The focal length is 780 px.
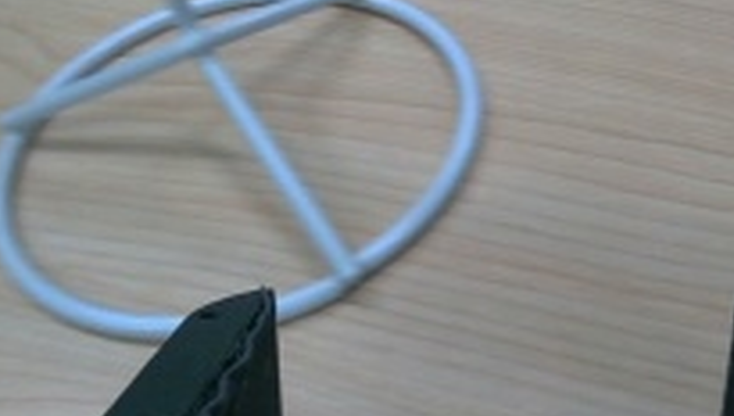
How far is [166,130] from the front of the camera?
0.226 meters

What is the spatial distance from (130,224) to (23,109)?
0.170 ft

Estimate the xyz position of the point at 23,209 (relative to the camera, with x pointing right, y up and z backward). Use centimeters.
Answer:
(-9.0, -0.1, -21.4)

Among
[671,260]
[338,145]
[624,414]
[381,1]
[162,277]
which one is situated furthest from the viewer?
[381,1]

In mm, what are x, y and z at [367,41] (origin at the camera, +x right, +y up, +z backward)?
(1, 49, -238)

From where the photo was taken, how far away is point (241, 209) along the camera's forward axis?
0.199 metres

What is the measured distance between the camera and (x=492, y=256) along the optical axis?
17.4 cm

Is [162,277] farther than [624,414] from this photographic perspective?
Yes

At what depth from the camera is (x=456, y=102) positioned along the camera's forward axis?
212 millimetres

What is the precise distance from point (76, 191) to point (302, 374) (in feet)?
0.300

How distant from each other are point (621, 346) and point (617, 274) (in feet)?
0.061

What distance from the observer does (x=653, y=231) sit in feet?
0.559

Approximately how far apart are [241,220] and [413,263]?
1.85 inches

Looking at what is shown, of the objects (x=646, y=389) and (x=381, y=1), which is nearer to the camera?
(x=646, y=389)

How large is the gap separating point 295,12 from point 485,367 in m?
0.124

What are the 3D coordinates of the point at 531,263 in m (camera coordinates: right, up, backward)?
(0.037, -0.012, -0.170)

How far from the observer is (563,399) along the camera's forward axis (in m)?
0.147

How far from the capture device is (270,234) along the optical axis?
19.2 centimetres

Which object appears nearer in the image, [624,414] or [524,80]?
[624,414]

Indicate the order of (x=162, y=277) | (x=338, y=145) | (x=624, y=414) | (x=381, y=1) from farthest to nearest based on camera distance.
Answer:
(x=381, y=1) → (x=338, y=145) → (x=162, y=277) → (x=624, y=414)

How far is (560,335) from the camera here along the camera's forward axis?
15.7 cm

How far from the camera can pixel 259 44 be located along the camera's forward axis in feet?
0.810

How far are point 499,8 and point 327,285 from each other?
0.366 ft
